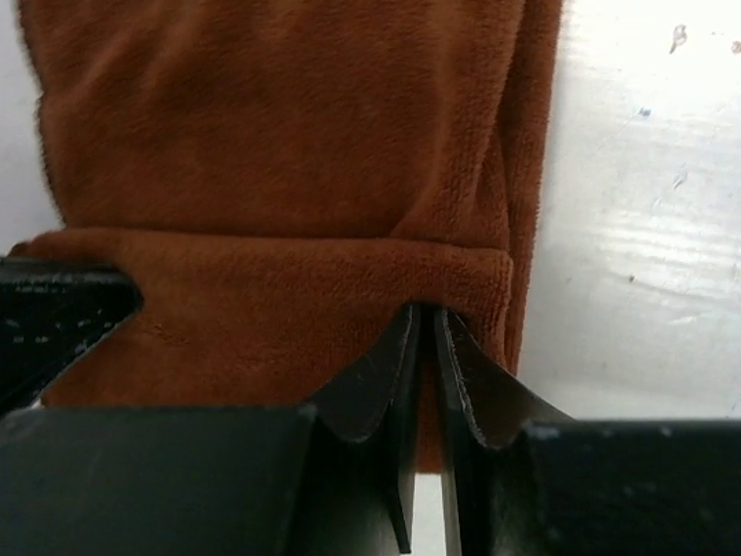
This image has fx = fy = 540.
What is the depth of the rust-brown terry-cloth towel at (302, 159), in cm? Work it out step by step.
Real size ≈ 15.0 cm
Endpoints: (44, 159), (541, 159)
Size in the image = 541 - 44 = 497 px
Depth = focal length × real size / size in the image = 540 × 15.0 / 497 = 16.3 cm
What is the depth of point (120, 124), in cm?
15.9
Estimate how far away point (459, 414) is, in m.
0.078
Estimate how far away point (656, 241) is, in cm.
16.0
